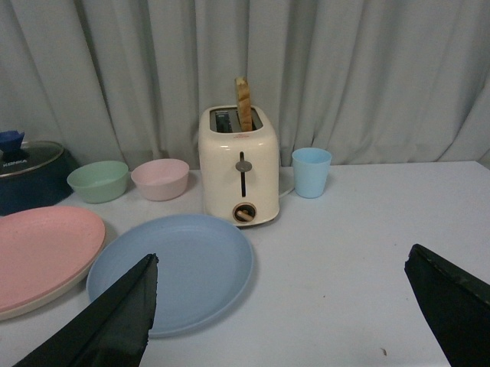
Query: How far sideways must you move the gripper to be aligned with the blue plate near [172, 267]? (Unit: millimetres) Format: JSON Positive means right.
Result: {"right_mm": -117}
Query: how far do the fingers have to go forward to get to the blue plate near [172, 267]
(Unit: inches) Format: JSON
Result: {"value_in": 10.1}
